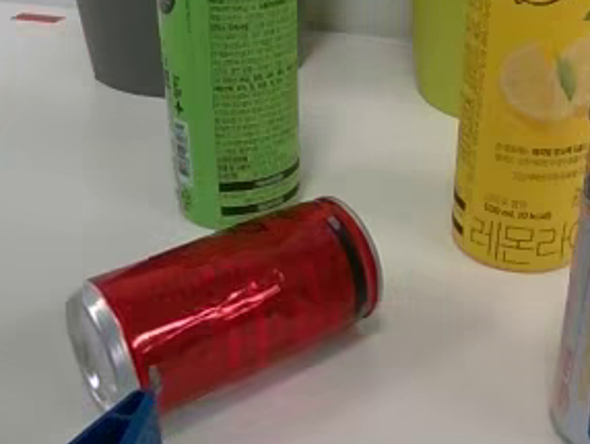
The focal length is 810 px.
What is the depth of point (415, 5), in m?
0.54
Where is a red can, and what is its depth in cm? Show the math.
Location: (199, 319)
Edge pixels: (78, 363), (377, 253)
Span in the image = √((377 − 78)² + (363 − 253)²) = 319 px
Physical span ≈ 11.0 cm
Distance = focal length × physical span ÷ span in the image = 810 × 11.0 ÷ 319 = 27.9 cm
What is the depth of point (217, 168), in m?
0.38
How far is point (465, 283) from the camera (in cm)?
36.1
